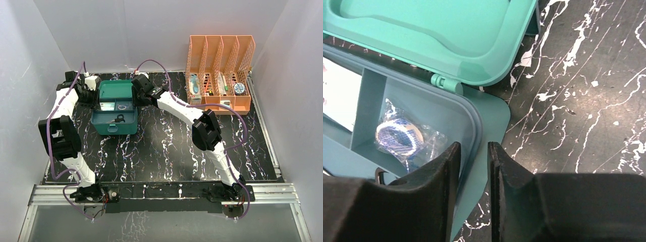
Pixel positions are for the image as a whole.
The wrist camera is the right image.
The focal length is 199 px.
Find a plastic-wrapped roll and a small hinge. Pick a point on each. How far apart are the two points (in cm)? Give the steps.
Plastic-wrapped roll: pixel (399, 137), depth ~ 16.0 cm
Small hinge: pixel (446, 82), depth ~ 12.9 cm
Difference in the image plane ~ 5.8 cm
Depth difference = 16.0 - 12.9 = 3.1 cm
Straight-line distance = sqrt(difference in the image plane**2 + depth difference**2) = sqrt(5.8**2 + 3.1**2) = 6.6 cm
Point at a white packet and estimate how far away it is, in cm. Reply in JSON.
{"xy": [338, 95], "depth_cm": 19.1}
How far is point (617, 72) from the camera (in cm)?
20.7
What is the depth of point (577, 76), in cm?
22.0
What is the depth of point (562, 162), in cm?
23.8
